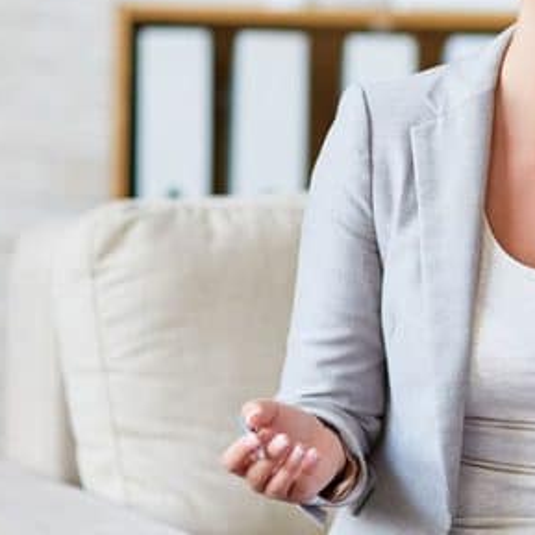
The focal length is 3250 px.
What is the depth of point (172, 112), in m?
5.36
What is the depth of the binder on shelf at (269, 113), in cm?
537.7
